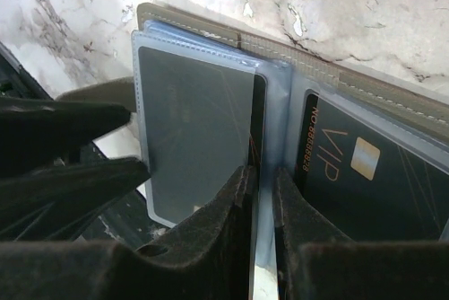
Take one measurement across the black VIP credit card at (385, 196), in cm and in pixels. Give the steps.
True size ≈ 5.0 cm
Edges: (300, 145), (442, 231)
Size in the image = √((442 − 300)² + (231 − 145)²) = 166 px
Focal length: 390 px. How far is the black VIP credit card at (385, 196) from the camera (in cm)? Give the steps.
Depth = focal length × true size ÷ size in the image = 390 × 5.0 ÷ 166 = 11.7 cm
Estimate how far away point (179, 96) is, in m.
0.151
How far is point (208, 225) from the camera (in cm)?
8.9
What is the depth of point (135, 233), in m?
0.275
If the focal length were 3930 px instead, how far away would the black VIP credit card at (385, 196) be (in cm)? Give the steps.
Depth = focal length × true size ÷ size in the image = 3930 × 5.0 ÷ 166 = 118.4 cm
